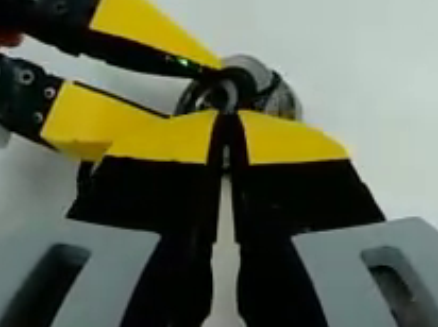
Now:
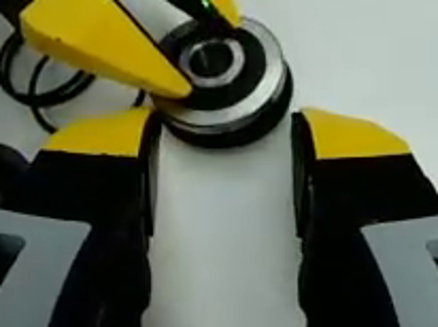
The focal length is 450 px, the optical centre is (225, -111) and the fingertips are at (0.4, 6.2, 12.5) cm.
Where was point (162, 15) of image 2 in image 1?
[167, 89]
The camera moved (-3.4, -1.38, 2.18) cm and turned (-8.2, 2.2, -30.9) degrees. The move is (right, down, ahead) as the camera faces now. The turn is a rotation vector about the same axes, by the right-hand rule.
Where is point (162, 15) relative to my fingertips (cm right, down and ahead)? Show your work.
Same point in image 1: (167, 89)
Lens distortion: too large to triangulate
Depth ≈ 16.9 cm
Right of the camera ≈ -2.5 cm
Down from the camera ≈ 4.9 cm
Offset = (right, down, depth) - fingertips = (-2.5, 4.9, 16.9) - (0.4, 6.2, 12.5) = (-2.9, -1.3, 4.4) cm
Between the fingers? no
